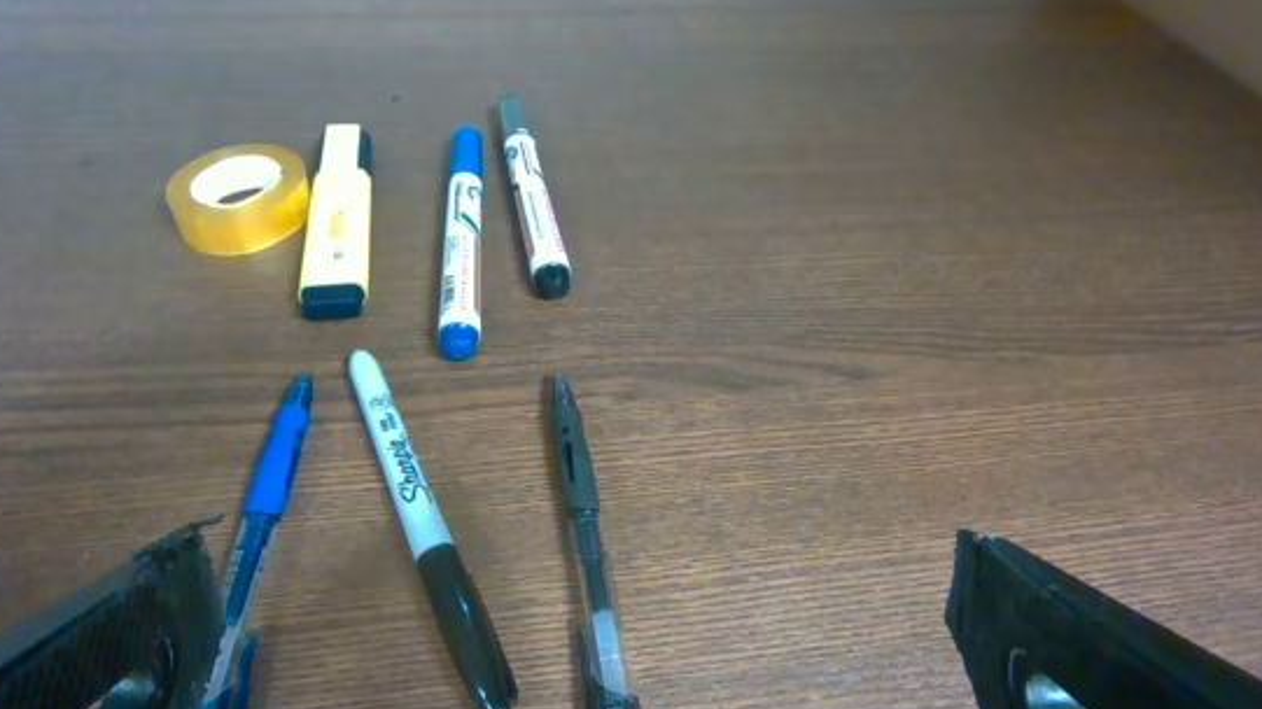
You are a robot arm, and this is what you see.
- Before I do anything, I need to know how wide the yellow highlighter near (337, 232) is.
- 2.5 cm
